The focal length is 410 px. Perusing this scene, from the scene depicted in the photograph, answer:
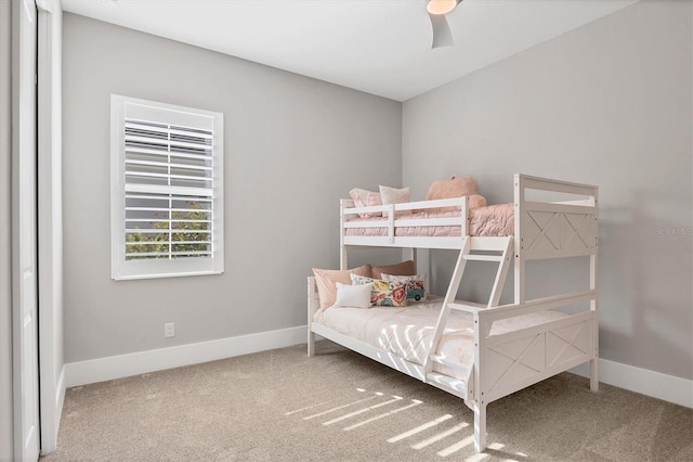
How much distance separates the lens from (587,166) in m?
3.05

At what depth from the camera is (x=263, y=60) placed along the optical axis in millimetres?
3625

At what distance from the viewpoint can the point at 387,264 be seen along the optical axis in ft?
14.7

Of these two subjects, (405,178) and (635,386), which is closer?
(635,386)

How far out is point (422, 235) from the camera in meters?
2.96

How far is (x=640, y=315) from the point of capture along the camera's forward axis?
2.78 metres

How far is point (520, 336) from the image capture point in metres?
2.28

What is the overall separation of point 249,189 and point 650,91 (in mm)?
3083

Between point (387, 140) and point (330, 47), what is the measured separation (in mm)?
1426

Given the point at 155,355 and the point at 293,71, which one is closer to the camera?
the point at 155,355

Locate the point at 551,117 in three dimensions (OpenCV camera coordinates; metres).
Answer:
(1.64, -0.90, 3.25)

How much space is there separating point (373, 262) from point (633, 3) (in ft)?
9.81

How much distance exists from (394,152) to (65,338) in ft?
11.5

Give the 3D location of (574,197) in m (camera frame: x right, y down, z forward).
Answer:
(1.75, -0.25, 3.13)

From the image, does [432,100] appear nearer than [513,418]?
No

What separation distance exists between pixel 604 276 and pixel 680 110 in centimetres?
118

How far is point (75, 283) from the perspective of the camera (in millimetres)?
2893

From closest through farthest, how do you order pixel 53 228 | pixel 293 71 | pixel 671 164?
pixel 53 228, pixel 671 164, pixel 293 71

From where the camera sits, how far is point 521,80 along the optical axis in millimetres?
3443

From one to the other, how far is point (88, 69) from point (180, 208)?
1.16 meters

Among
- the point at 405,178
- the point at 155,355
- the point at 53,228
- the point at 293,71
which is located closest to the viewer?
the point at 53,228

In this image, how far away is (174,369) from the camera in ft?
10.6

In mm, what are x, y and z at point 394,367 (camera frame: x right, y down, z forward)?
(318, 897, 2689)
